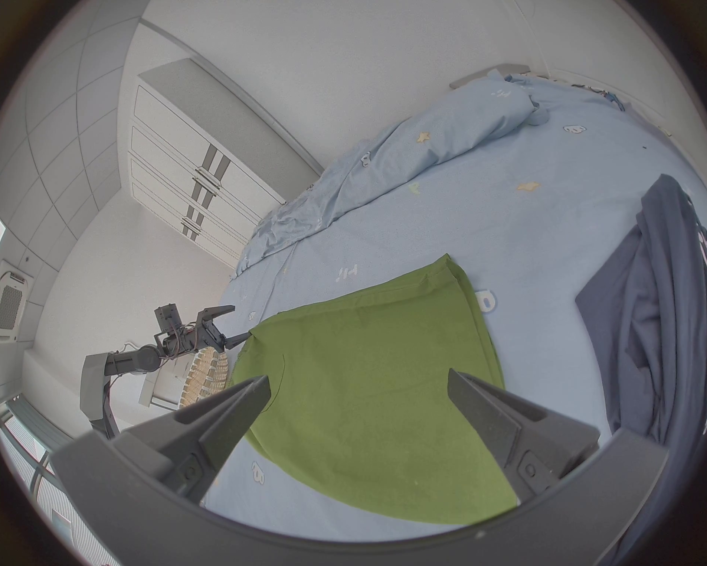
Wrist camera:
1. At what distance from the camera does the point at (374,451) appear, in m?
Roughly 0.145 metres.
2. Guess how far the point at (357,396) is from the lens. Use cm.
Roughly 20.0 centimetres.
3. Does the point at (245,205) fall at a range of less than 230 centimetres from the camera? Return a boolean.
True
